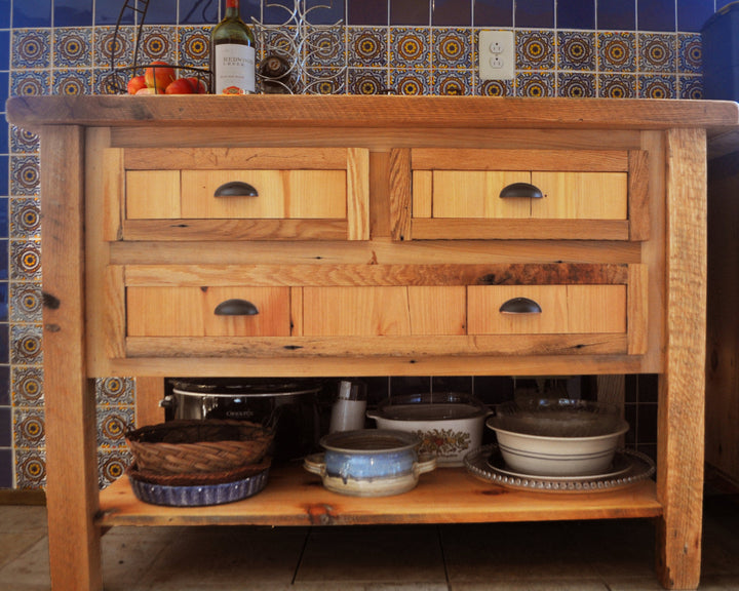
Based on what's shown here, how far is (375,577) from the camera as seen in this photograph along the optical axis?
3.76ft

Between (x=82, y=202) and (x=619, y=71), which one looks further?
(x=619, y=71)

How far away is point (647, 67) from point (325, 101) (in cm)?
99

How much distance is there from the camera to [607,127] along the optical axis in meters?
1.07

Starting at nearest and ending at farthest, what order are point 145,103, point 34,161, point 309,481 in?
point 145,103
point 309,481
point 34,161

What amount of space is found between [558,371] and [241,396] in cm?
63

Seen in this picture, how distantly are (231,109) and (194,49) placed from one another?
66 centimetres

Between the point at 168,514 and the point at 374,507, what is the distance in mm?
352

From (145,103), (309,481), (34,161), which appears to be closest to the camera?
(145,103)

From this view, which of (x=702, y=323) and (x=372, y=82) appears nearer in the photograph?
(x=702, y=323)

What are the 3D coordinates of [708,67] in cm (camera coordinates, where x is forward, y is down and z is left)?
(155, -57, -85)

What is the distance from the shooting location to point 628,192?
3.51 ft

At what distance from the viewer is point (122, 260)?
3.44 feet

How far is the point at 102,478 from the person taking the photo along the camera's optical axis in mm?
1606

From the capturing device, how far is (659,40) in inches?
62.3

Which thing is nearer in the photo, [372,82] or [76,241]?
[76,241]

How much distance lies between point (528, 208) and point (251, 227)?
1.54ft

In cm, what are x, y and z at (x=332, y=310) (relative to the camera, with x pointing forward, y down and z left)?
(105, 3, 6)

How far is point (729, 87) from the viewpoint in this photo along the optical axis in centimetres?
148

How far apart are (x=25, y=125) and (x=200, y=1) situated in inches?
28.3

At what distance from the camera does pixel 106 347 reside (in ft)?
3.43

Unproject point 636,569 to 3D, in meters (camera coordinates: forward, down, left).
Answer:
(1.16, 0.51, -0.50)

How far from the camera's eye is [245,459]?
3.67 ft
